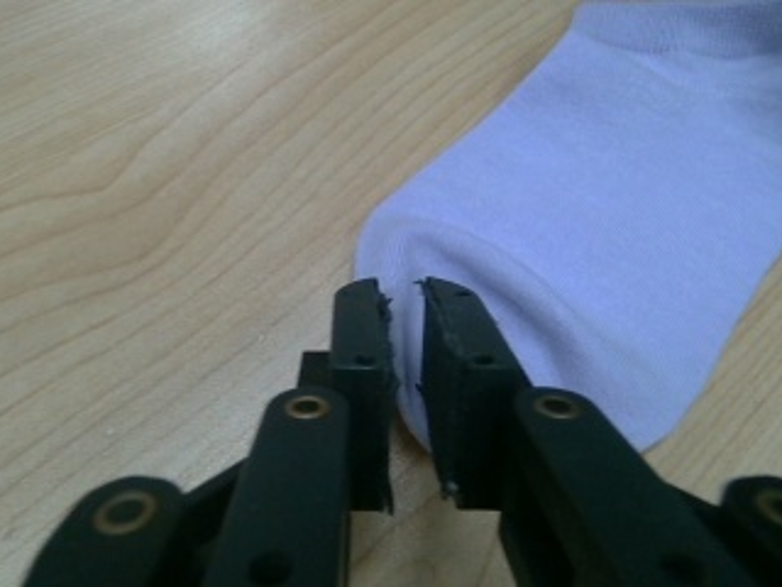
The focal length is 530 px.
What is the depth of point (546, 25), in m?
0.173
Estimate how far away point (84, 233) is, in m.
0.127
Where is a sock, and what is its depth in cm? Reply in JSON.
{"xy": [612, 206], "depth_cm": 12.5}
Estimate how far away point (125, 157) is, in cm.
13.8
